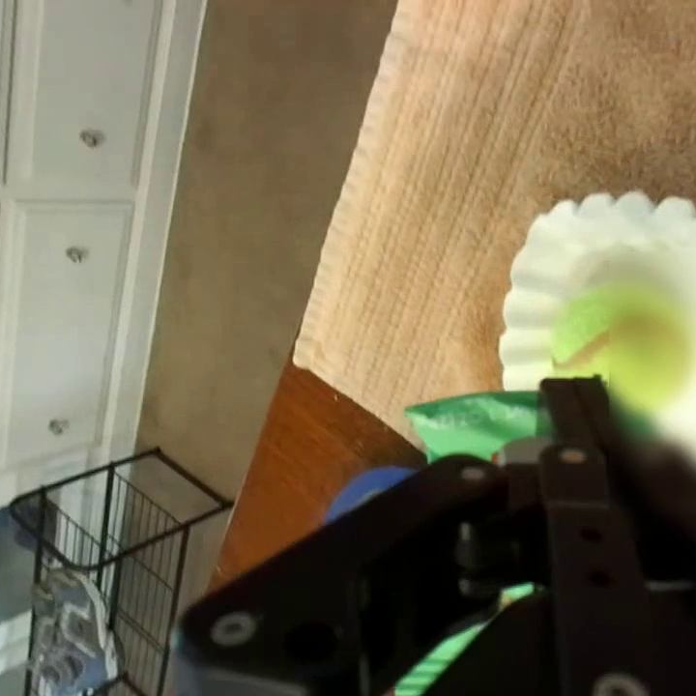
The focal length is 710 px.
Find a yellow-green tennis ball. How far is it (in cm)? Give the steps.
Pixel: (621, 325)
Opposite edges: (560, 312), (688, 368)
Apparent size = sqrt((688 - 560)^2 + (368 - 312)^2) = 140 px
Real size: about 6.1 cm
Distance from the camera = focal length * real size / apparent size = 710 * 6.1 / 140 = 30.9 cm
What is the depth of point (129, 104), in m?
1.493
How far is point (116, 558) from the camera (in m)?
1.522
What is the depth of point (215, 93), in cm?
155.4
